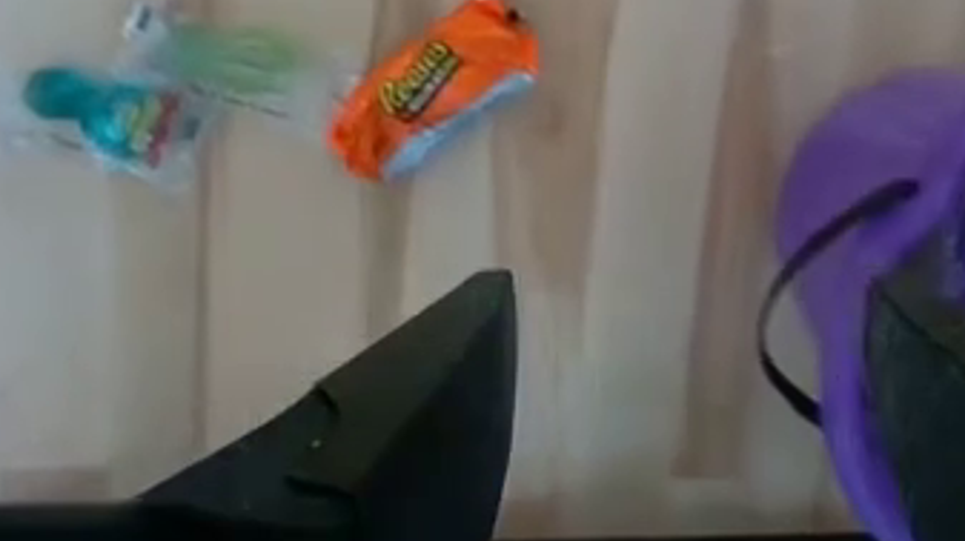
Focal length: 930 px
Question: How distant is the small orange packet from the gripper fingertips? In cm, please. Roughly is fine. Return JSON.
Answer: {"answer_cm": 22}

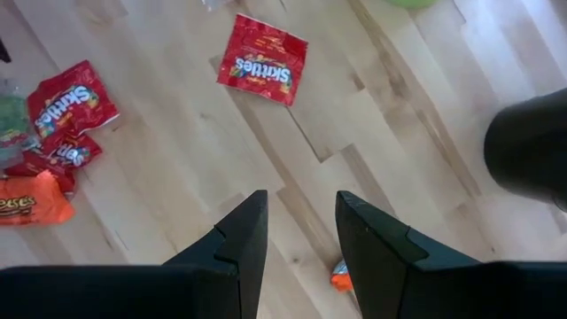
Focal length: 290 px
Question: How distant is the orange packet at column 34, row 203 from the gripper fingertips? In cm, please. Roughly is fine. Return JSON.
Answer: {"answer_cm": 29}

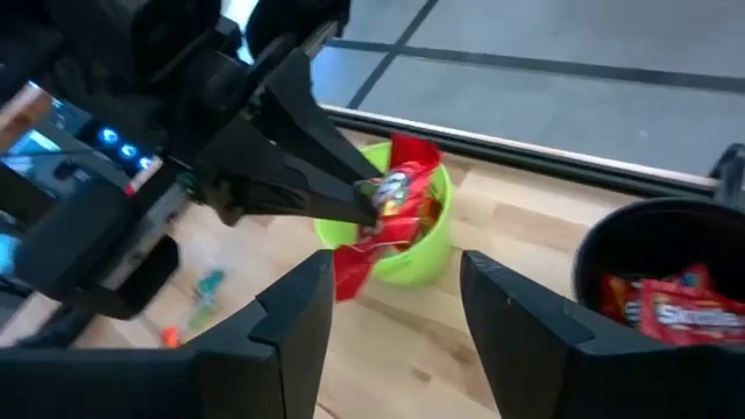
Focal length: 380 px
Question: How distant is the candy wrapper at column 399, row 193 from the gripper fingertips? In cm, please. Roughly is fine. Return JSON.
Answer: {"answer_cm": 4}

